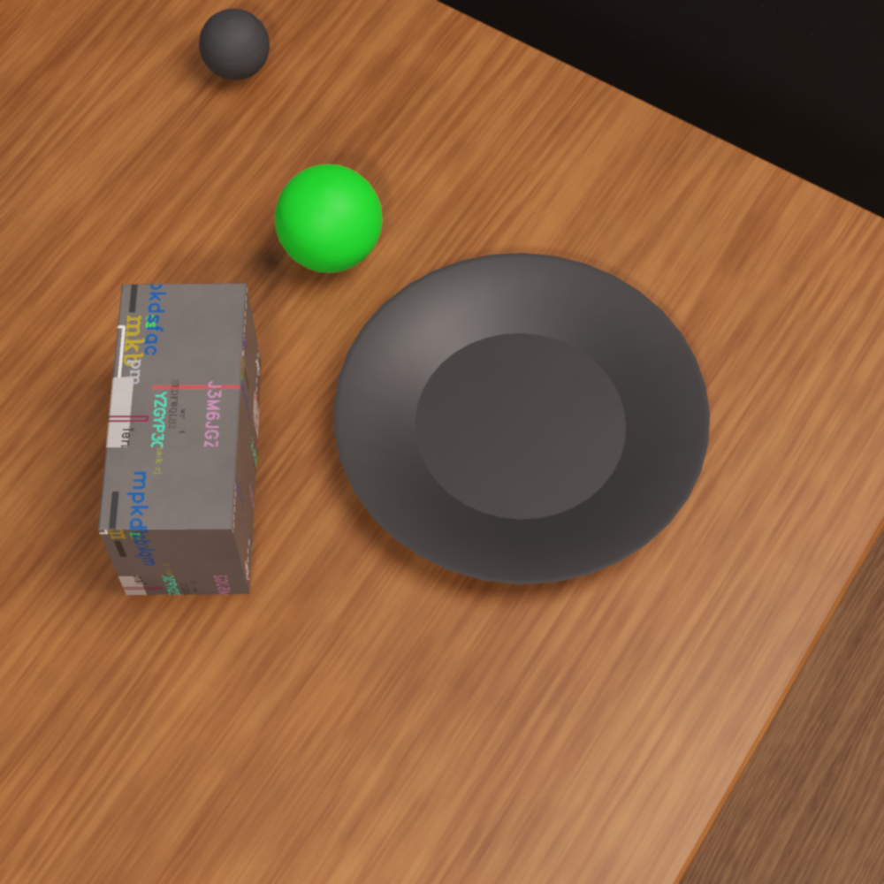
Quick one: depth of the plate near (x=522, y=418) (m)? Reply in plain English. Answer: It's 0.892 metres away.
what is distance of point (x=433, y=502) to the camera
(Unit: m) Reply in plain English. Answer: 0.865 metres.
From this vantage point, how far off is the box near (x=182, y=440) (m)? Reply in plain English. Answer: About 0.804 metres.
